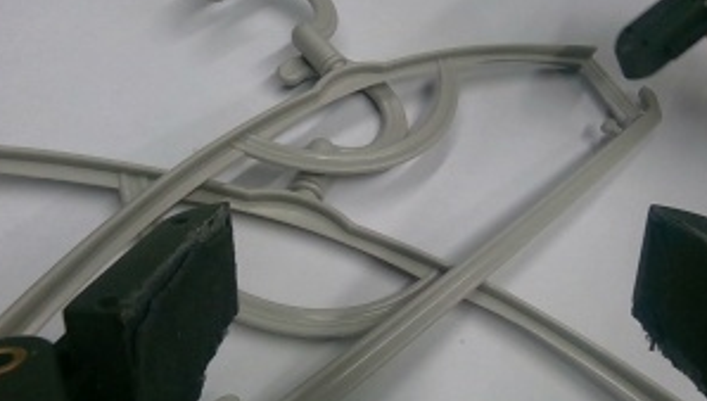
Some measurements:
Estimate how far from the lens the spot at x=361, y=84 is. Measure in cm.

Around 25 centimetres

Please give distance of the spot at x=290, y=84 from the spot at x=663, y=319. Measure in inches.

Around 7 inches

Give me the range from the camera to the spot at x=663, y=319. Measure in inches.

Around 3 inches

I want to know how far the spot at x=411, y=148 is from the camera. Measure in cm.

Around 23 centimetres

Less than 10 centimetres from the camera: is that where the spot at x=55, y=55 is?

No

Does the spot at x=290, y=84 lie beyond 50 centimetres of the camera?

No

